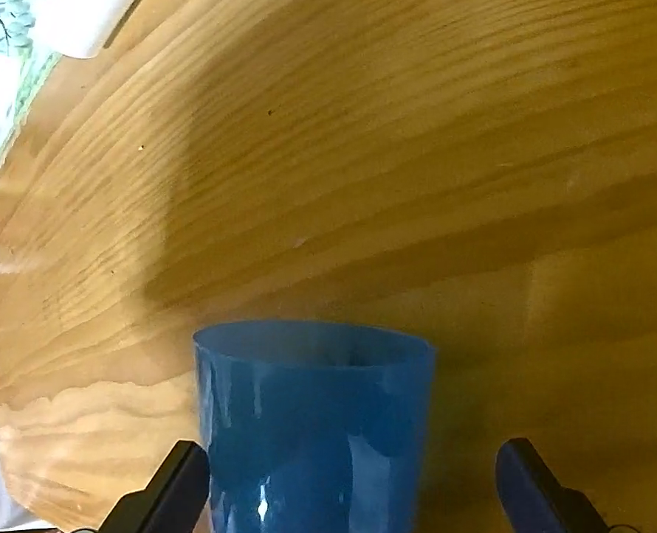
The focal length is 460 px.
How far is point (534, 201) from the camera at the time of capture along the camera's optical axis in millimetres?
124

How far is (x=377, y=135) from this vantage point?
0.506 ft

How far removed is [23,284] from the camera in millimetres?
365

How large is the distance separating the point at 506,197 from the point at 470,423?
7.1cm

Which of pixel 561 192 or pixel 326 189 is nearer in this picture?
pixel 561 192

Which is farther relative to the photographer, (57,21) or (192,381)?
(57,21)

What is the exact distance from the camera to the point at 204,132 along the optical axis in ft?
0.676

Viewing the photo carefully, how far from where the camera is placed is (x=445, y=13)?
13.9 centimetres

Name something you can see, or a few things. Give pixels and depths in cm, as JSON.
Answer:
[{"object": "blue cup", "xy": [311, 483], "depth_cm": 10.0}]

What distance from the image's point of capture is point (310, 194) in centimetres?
17.0

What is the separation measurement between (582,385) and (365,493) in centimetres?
6.9

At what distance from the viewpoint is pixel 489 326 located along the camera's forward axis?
5.16 inches

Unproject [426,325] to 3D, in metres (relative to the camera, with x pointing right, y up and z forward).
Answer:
(0.031, -0.019, 0.143)

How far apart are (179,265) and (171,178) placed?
0.045 m

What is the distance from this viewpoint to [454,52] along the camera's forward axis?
13.8 centimetres

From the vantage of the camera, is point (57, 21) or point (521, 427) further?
point (57, 21)

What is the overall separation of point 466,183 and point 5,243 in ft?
1.564

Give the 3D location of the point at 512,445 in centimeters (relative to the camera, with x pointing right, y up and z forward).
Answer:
(4.5, -4.3, 9.8)
